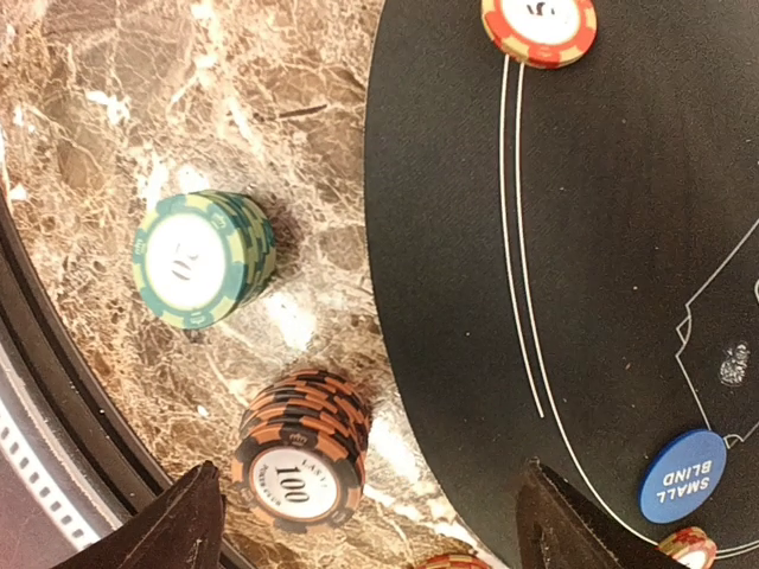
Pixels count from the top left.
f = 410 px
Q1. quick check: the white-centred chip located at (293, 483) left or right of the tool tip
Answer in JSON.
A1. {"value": "left"}

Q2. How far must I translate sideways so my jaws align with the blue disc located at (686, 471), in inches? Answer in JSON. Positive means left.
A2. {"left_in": -5.4}

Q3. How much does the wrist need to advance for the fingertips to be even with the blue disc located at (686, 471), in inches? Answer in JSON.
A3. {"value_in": 0.7}

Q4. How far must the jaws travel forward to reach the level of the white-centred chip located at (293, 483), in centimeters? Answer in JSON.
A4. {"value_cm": 1.0}

